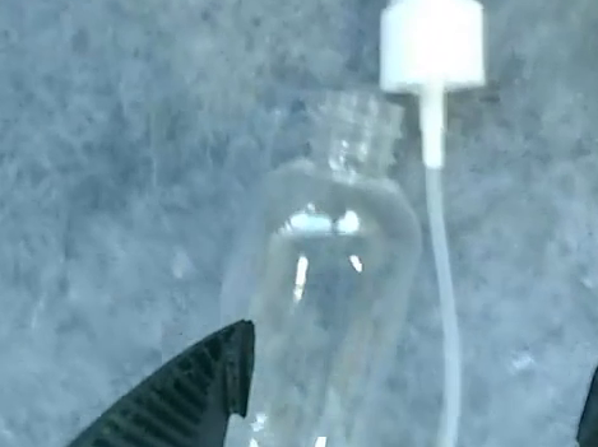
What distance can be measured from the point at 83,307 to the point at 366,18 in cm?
11.7

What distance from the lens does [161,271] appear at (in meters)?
0.17

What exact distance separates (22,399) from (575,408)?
166 mm

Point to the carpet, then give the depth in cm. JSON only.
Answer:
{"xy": [31, 119], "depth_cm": 16.7}

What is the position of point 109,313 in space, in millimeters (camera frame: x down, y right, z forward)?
(27, -58, 174)

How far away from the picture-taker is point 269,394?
15.6 centimetres

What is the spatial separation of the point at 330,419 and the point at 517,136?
3.51 inches

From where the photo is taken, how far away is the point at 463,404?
0.16 m

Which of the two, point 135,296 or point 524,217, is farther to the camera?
point 135,296

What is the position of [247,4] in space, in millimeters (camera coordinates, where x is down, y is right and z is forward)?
(-56, -13, 148)

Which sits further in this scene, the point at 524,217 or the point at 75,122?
the point at 75,122

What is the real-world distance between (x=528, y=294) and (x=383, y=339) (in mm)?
39

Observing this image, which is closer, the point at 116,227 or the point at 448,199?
the point at 448,199

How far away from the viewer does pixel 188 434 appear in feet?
0.31

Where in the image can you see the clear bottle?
(316, 311)

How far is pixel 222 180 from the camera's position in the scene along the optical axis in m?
0.16

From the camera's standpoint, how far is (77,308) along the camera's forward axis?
0.18 m

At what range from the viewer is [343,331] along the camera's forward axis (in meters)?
0.16

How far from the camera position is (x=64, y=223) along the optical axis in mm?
171
